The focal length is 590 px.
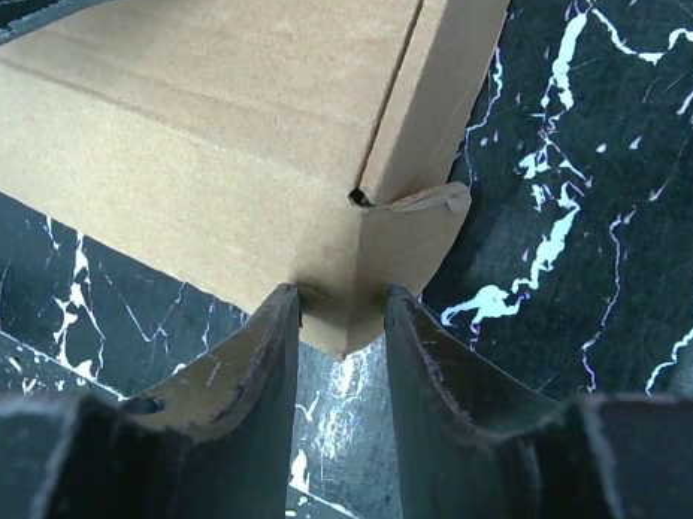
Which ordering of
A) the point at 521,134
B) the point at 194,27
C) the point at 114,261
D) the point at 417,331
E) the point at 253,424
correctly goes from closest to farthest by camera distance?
the point at 253,424 → the point at 417,331 → the point at 194,27 → the point at 521,134 → the point at 114,261

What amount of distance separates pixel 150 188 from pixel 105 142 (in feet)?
0.06

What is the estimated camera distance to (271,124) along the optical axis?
0.13 meters

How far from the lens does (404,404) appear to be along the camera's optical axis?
0.354ft

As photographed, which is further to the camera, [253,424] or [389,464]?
[389,464]

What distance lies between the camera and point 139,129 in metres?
0.15

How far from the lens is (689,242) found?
5.79 inches

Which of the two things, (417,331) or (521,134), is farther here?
(521,134)

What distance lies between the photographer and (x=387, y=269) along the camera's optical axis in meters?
0.14

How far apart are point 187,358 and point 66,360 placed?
61 millimetres

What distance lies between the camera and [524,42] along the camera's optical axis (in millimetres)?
162

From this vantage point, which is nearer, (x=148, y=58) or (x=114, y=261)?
(x=148, y=58)

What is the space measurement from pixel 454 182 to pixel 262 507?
0.11 m

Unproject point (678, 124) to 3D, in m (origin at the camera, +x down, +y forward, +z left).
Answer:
(-0.035, 0.147, -0.085)

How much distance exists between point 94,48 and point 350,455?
14.1 centimetres

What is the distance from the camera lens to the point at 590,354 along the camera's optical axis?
6.21 inches

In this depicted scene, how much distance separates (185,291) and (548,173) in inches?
5.14

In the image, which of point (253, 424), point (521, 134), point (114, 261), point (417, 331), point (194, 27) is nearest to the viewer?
point (253, 424)

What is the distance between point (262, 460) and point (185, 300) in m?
0.14

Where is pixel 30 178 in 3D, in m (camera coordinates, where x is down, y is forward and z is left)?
(-0.026, 0.188, 0.102)

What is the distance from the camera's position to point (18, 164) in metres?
0.19

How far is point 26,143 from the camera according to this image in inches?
7.15

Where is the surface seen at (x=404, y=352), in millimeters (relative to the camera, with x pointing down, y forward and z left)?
(17, 107, -10)
